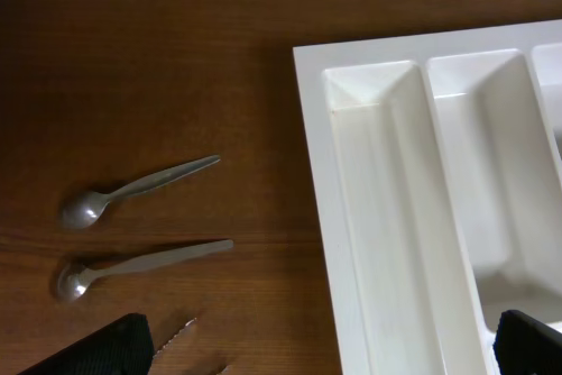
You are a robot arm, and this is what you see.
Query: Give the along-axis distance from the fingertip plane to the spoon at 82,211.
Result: Around 17.2 cm forward.
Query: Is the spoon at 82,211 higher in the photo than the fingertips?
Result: Yes.
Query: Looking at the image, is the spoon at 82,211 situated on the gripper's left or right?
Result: I'd say left.
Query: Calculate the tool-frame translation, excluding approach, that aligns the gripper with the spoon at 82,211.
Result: The gripper should go 18.5 cm left and 5.4 cm down.
